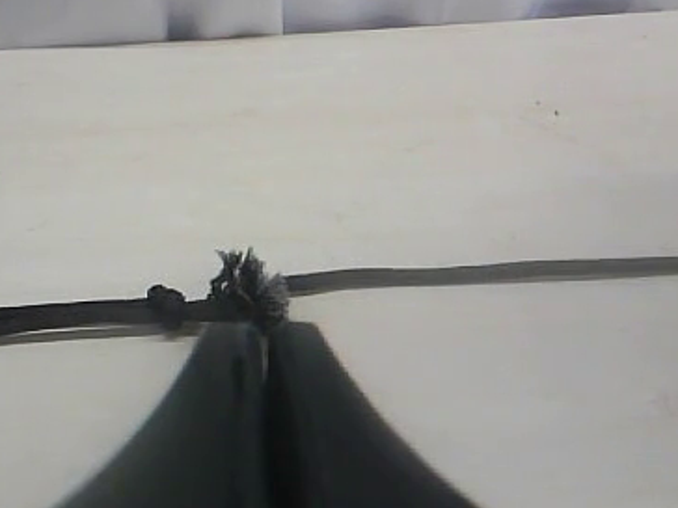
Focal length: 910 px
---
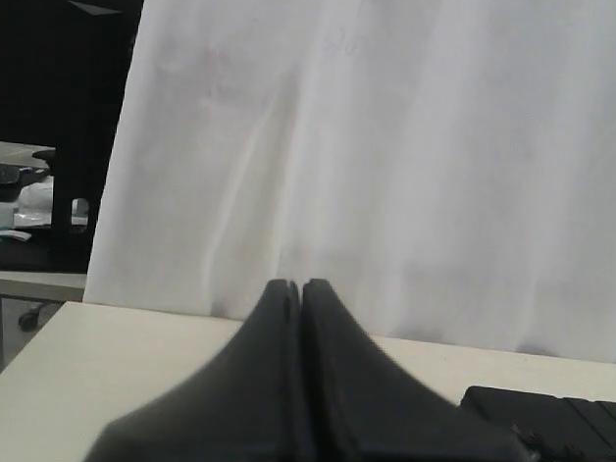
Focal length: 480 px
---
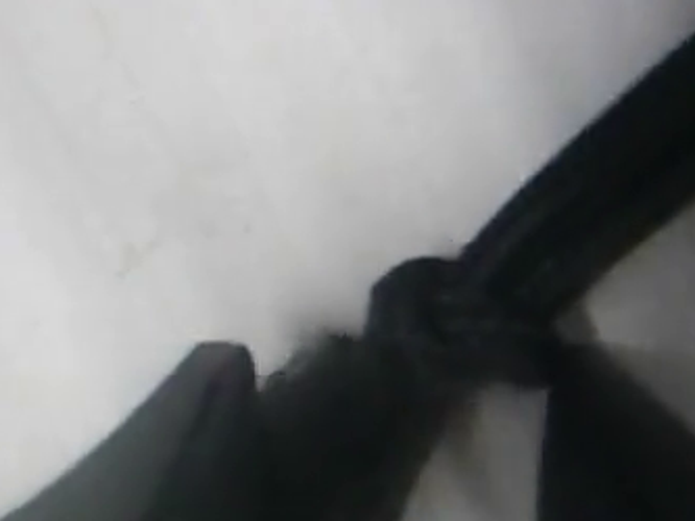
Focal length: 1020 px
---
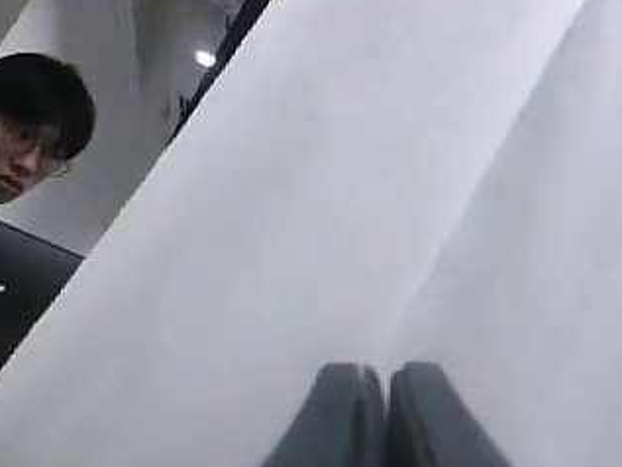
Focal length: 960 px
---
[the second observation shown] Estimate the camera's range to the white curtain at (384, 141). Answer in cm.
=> Estimated at 68.4 centimetres.
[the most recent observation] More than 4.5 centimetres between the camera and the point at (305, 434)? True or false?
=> True
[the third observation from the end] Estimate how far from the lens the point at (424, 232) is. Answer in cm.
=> That's 72.8 centimetres.
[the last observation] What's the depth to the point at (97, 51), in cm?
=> I'd say 385.3 centimetres.
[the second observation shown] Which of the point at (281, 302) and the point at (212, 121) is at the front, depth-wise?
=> That's the point at (281, 302).
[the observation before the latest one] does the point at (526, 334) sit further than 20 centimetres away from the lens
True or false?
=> False
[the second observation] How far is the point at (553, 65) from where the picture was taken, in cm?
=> Roughly 68.5 centimetres.
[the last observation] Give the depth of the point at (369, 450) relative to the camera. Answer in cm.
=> Close to 9.5 centimetres.
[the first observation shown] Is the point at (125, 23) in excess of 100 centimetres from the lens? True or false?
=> False
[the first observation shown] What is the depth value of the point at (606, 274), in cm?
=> Roughly 44.9 centimetres from the viewpoint.
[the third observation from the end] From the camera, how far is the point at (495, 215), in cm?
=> It's about 73.4 centimetres away.
